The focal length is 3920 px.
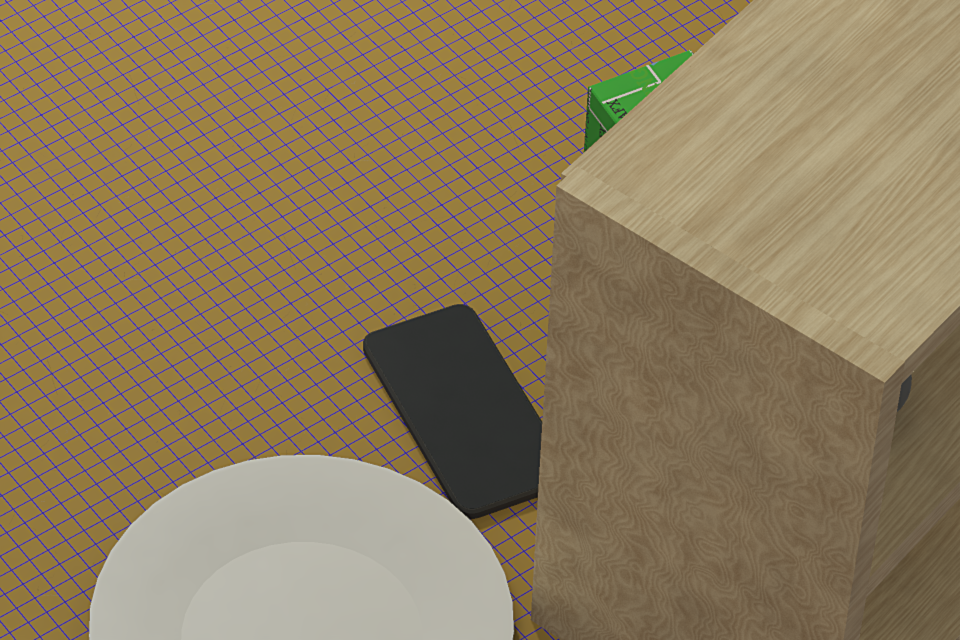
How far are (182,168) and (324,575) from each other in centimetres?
32.1

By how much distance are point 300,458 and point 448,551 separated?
10.1cm

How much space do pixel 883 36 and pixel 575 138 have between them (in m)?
0.450

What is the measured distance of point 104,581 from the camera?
2.113 metres

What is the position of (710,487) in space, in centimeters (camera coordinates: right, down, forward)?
(11.4, 8.3, 193.7)

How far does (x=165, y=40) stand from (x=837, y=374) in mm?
727

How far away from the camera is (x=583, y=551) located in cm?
205.1

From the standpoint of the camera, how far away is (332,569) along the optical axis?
7.028 ft

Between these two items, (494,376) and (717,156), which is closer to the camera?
(717,156)

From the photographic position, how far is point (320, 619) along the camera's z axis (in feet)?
6.954

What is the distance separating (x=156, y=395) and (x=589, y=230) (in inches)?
17.04

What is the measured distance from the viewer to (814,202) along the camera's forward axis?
1.867 metres

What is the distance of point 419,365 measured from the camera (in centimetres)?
223.5

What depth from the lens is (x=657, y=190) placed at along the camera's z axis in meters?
1.869

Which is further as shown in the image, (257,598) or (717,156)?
(257,598)

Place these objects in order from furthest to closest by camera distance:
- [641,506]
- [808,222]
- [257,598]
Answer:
[257,598], [641,506], [808,222]

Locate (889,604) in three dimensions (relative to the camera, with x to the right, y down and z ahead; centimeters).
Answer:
(22.2, 15.4, 212.1)

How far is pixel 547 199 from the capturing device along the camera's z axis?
2.334 m

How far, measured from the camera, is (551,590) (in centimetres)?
209.5

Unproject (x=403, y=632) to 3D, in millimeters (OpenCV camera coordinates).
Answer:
(-41, 169, 2115)

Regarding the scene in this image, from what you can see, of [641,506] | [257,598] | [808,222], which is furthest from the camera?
[257,598]

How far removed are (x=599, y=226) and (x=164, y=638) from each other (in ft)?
1.290

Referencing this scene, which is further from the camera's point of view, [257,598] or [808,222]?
[257,598]
